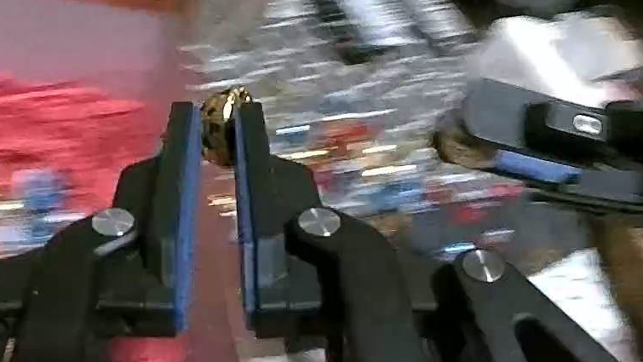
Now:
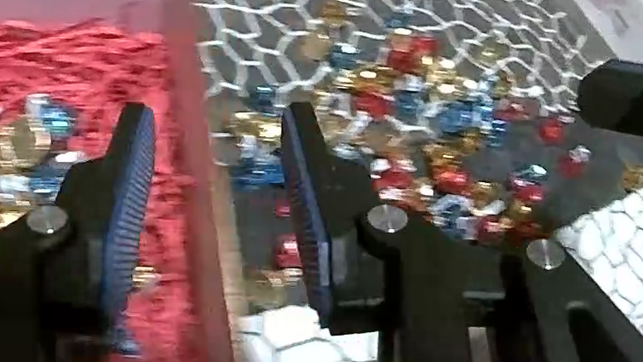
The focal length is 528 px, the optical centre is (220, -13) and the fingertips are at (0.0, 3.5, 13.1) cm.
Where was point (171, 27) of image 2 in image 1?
[150, 97]
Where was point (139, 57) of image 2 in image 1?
[120, 122]
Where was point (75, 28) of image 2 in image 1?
[57, 87]
